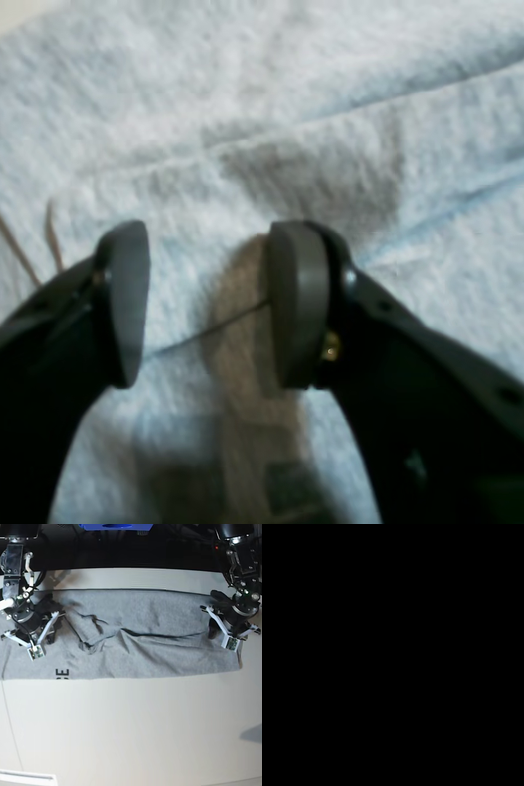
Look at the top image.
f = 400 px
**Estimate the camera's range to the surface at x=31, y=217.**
12 cm

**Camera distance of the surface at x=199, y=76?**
13 cm

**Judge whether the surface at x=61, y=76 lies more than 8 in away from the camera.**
no

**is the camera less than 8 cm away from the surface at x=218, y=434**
no

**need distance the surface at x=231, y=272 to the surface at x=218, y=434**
5 cm

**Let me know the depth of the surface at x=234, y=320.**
12 cm

